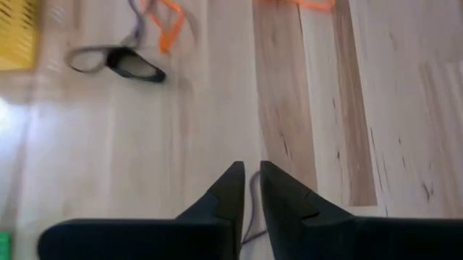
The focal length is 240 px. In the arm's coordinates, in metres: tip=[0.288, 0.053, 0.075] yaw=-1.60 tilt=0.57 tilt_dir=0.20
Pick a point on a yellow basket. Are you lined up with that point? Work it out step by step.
Yellow basket: pixel (22, 13)
Where the gripper would land: (261, 175)
Error right in the image ≈ -0.224 m
Error up in the image ≈ 0.156 m
Image right, in the arm's axes = (cos(yaw), sin(yaw)) = (cos(-1.60), sin(-1.60)) = (-0.029, -1.000)
Image up, in the arm's axes = (-sin(yaw), cos(yaw)) = (1.000, -0.029)
Move = error right * image right + error up * image up = -0.224 * (-0.029, -1.000) + 0.156 * (1.000, -0.029) = (0.162, 0.219) m
Target = tip + move = (0.288, 0.053) + (0.162, 0.219) = (0.450, 0.272) m
Distance to move = sqrt(0.162^2 + 0.219^2) = 0.272 m
Lined up (within 0.02 m)? 0.272 >= 0.02, so no
